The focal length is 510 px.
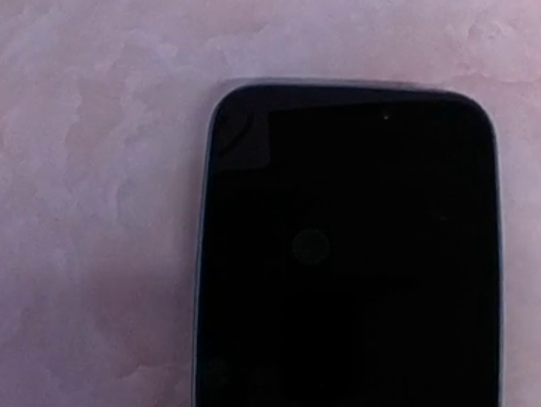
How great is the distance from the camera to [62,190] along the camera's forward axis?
13.3cm

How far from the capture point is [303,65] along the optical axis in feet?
0.45

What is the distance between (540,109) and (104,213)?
4.87 inches

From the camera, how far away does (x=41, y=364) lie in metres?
0.12

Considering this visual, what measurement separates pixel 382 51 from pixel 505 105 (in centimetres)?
3.8

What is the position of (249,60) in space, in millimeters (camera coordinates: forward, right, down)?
(139, -6, -40)

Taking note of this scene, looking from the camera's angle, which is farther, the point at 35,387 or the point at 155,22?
the point at 155,22

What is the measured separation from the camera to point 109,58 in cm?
14.3

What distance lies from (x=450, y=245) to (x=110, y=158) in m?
0.09

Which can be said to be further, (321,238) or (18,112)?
(18,112)

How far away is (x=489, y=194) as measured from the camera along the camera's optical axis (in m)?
0.12

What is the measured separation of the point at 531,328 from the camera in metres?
0.12

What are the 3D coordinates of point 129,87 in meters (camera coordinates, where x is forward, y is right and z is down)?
(0.140, -0.040, -0.033)

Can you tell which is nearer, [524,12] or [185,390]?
[185,390]

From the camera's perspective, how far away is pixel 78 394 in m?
0.12

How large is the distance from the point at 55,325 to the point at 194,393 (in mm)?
43

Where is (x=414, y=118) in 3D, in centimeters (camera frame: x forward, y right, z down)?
(12.1, 3.5, -2.1)

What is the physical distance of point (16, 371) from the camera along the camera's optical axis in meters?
0.12

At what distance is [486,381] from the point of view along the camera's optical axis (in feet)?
0.34

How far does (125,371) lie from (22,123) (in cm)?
7.8
